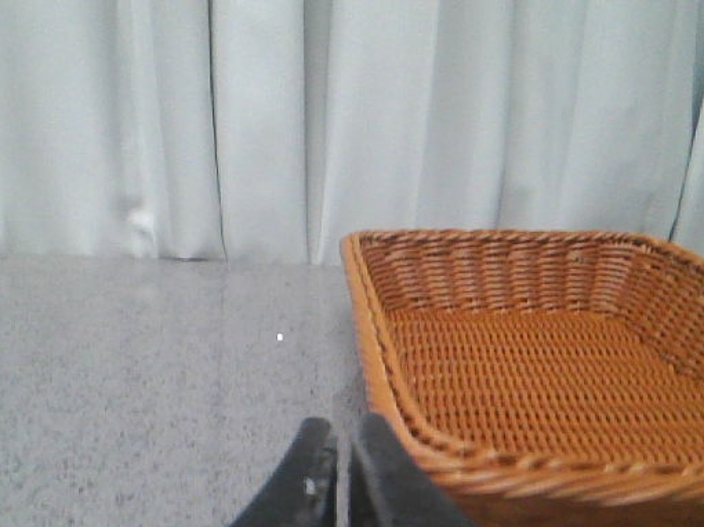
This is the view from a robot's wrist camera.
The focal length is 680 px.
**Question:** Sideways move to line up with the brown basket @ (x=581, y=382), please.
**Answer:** Right by 14.4 cm.

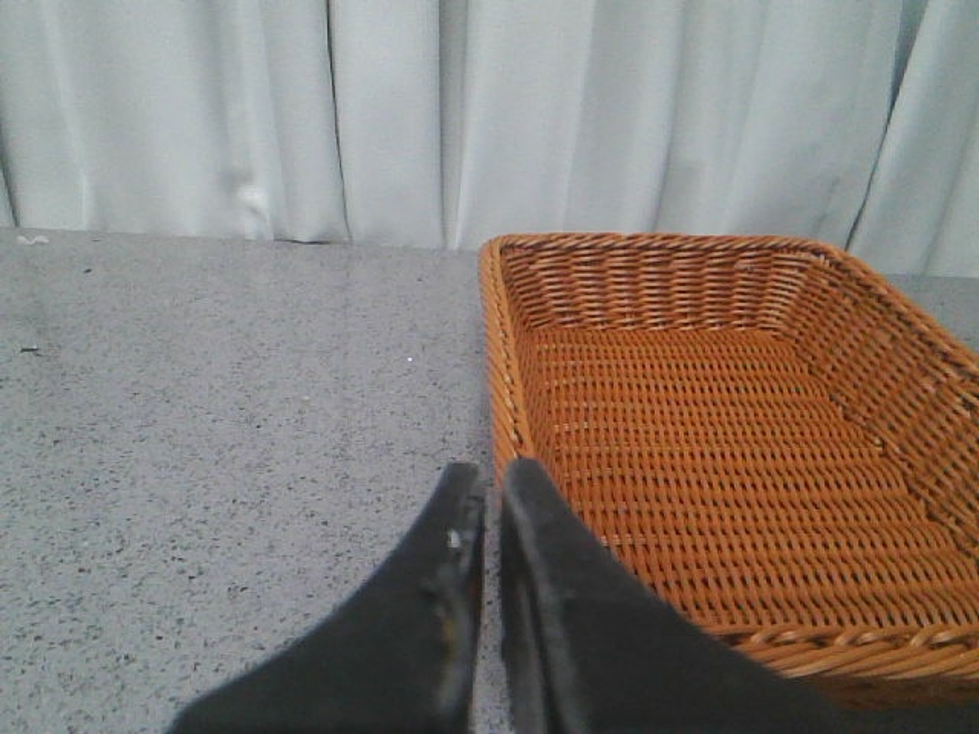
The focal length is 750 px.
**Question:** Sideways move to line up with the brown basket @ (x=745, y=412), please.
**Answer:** Right by 14.6 cm.

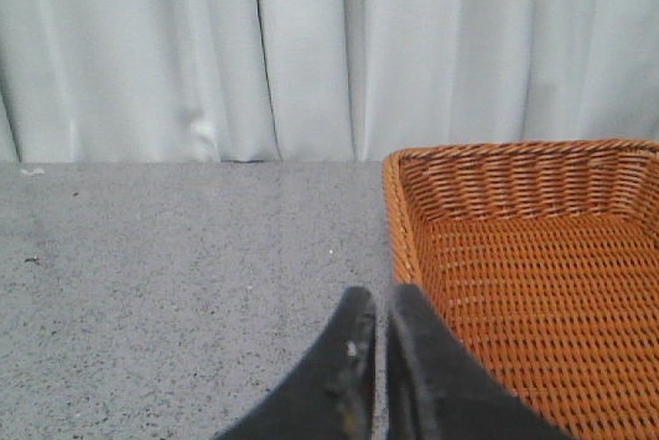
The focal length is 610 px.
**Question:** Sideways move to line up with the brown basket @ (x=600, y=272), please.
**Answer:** Right by 15.8 cm.

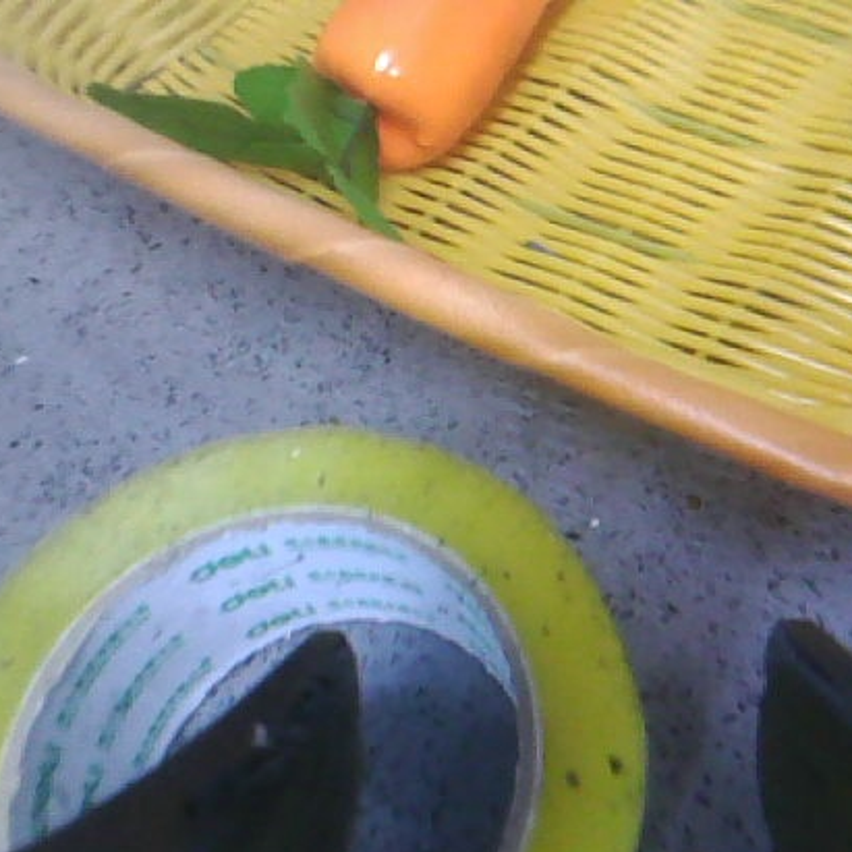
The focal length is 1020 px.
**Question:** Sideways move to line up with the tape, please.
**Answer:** Left by 5.0 cm.

